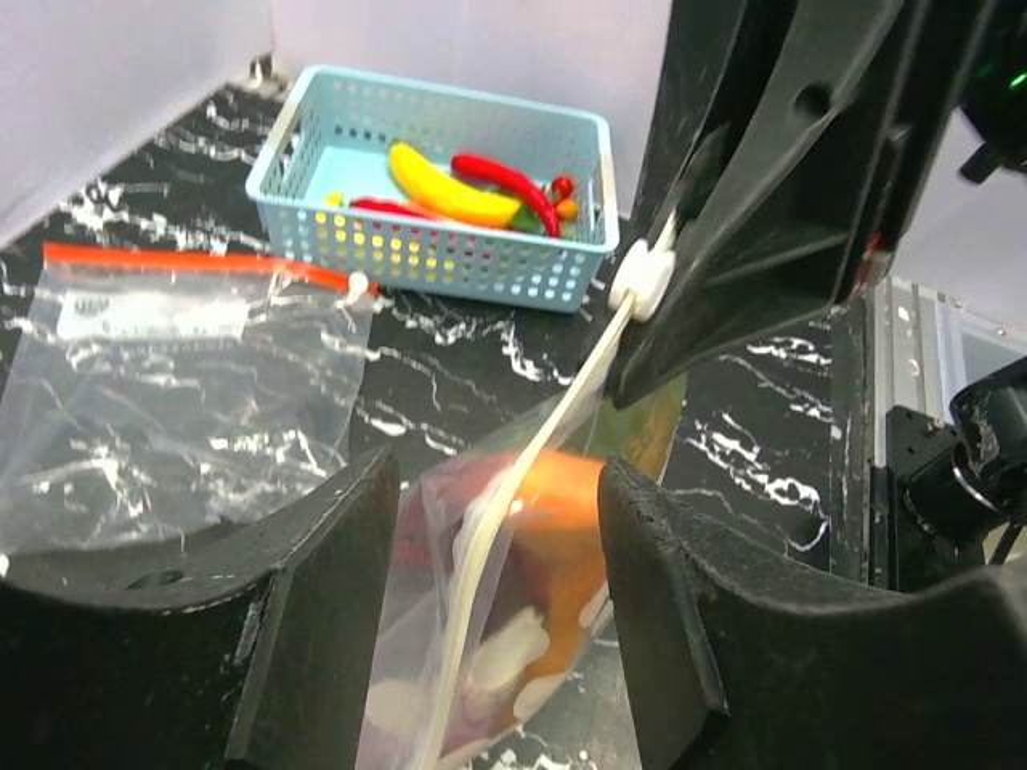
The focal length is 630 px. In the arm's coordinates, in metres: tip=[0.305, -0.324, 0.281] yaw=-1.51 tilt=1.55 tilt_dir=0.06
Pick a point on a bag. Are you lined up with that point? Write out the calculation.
Bag: at (183, 385)
Spot straight below the gripper: (417, 713)
Offset right in the image ≈ -0.192 m
Offset up in the image ≈ 0.209 m
Image right, in the arm's axes = (cos(yaw), sin(yaw)) = (cos(-1.51), sin(-1.51)) = (0.061, -0.998)
Image up, in the arm's axes = (-sin(yaw), cos(yaw)) = (0.998, 0.061)
Move = offset right × image right + offset up × image up = -0.192 × (0.061, -0.998) + 0.209 × (0.998, 0.061) = (0.197, 0.204) m
New position = tip + move = (0.305, -0.324) + (0.197, 0.204) = (0.502, -0.120) m
Length of the move = √(0.197² + 0.204²) = 0.284 m
Lined up (within 0.02 m)? 0.284 ≥ 0.02, so no
